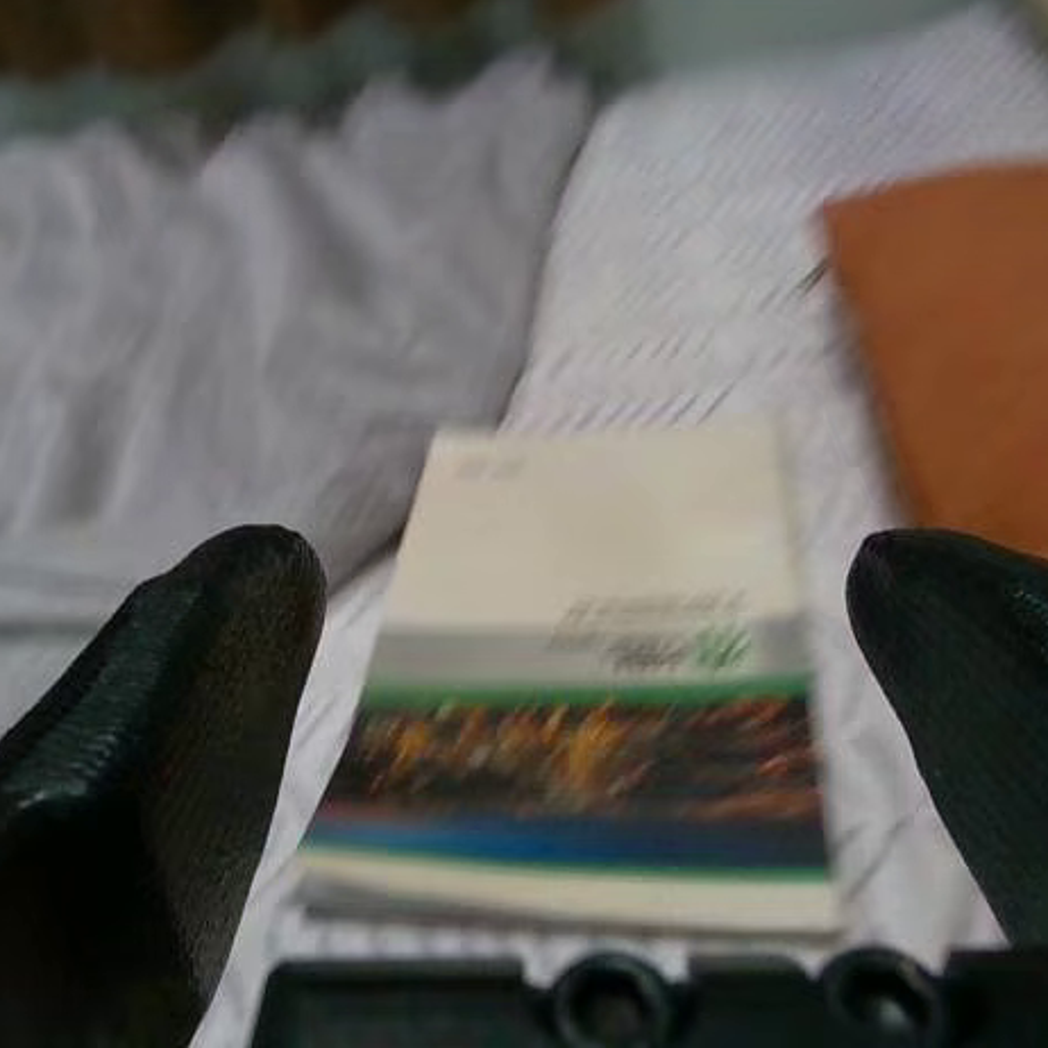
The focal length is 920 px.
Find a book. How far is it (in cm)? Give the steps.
Position in the image: (581, 747)
Opposite edges: (368, 678), (810, 678)
Apparent size = 810 − 368 = 442 px
Actual size ≈ 20.5 cm
Distance from the camera = focal length × actual size ÷ apparent size = 920 × 20.5 ÷ 442 = 42.7 cm
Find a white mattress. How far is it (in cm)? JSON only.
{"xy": [681, 316], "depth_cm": 62.6}
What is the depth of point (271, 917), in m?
0.367
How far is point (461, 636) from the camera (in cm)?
45.2
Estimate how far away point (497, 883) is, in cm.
35.6
